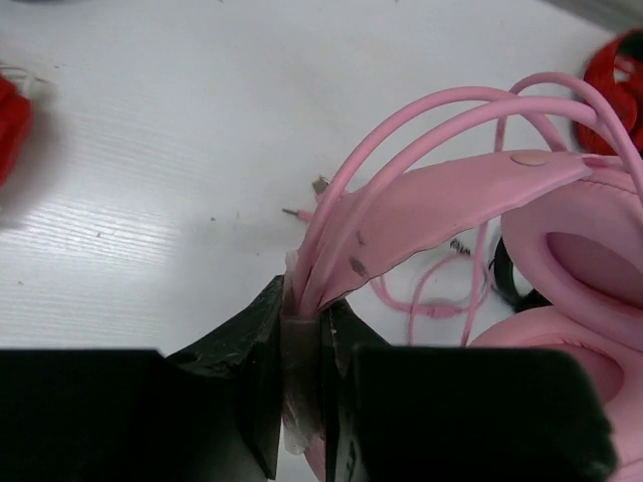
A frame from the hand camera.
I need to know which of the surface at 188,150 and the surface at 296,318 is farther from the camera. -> the surface at 188,150
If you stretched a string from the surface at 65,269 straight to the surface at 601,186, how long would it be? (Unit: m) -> 0.346m
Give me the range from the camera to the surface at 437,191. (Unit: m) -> 0.124m
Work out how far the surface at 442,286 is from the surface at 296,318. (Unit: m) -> 0.336m
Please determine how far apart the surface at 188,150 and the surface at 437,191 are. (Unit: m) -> 0.268m
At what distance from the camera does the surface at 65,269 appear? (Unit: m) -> 0.307m
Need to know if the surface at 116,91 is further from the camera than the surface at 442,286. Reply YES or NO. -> NO
